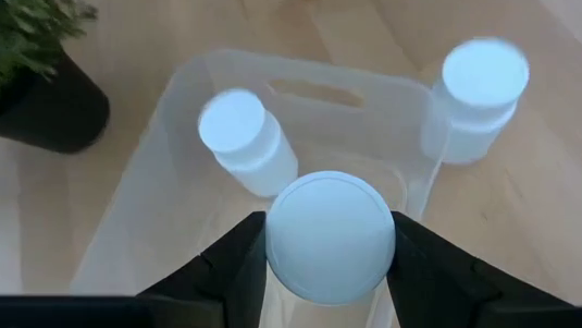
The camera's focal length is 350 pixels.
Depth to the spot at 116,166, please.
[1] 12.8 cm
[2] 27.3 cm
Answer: 2
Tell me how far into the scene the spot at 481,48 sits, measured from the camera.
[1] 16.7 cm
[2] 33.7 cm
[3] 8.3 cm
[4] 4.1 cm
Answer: 1
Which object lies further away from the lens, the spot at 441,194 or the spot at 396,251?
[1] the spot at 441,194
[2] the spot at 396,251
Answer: 1
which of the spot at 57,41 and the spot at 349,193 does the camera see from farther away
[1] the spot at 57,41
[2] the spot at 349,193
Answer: 1
